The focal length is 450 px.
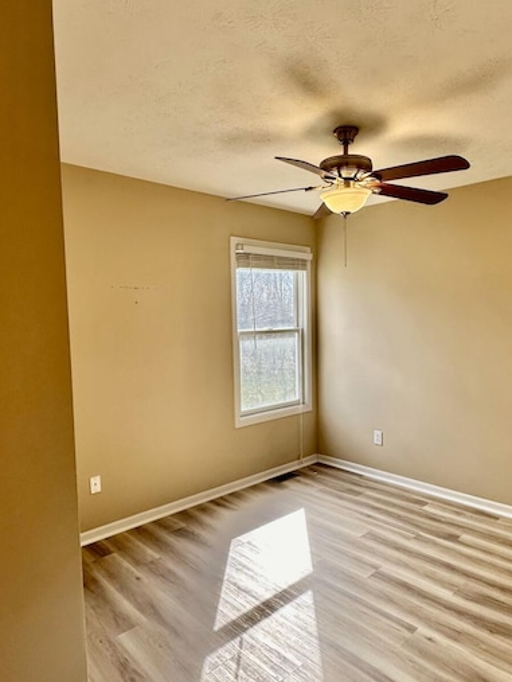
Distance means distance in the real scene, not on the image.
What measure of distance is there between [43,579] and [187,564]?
157 centimetres

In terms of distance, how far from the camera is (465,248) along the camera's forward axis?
3.39 m

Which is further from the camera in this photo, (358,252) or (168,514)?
(358,252)

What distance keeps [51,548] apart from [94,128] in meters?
2.06

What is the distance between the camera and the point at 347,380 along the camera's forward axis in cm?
425

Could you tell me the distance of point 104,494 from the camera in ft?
10.3

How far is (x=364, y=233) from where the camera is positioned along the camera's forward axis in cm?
404

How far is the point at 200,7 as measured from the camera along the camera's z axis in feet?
4.91

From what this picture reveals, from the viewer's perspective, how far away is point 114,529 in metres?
3.16

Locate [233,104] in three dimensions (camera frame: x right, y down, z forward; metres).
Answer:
(-0.10, -1.10, 2.15)

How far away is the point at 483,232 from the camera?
330 centimetres

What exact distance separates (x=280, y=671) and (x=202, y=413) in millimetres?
2077

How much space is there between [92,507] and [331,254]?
299cm

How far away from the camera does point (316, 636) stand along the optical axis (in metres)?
2.04

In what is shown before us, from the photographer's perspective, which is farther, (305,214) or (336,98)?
(305,214)

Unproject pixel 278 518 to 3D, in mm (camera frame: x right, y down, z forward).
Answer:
(176, 1326, 3280)

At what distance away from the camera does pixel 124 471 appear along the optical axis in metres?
3.23

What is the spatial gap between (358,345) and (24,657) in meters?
3.40

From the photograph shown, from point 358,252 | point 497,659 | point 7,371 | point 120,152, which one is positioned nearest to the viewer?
point 7,371

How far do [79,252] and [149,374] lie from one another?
3.19 ft

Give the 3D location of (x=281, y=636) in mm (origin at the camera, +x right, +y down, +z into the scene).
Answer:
(124, 1394, 2053)

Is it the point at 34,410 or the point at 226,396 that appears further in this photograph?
the point at 226,396

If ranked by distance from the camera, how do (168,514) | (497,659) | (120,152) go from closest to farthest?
1. (497,659)
2. (120,152)
3. (168,514)
